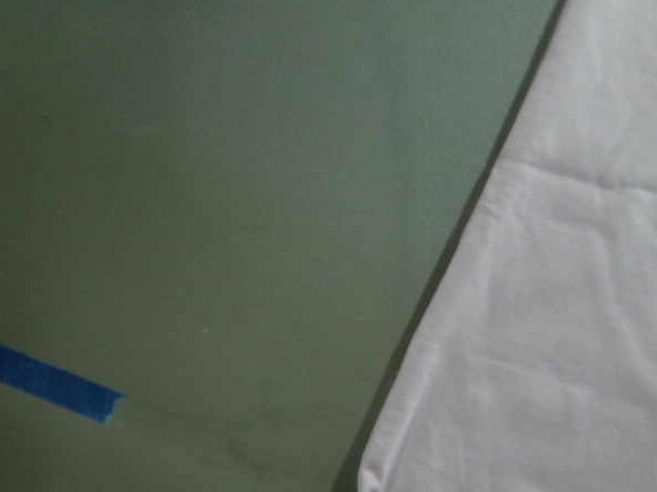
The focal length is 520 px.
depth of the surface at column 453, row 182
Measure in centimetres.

16.1 cm.

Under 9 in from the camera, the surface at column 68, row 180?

yes

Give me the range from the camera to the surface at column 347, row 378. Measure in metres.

It's 0.158 m away.

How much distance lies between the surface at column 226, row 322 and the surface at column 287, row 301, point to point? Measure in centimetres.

My estimate is 1.9 cm.

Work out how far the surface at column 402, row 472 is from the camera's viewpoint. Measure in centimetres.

The surface at column 402, row 472 sits about 16.0 cm away.

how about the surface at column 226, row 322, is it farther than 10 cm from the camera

yes

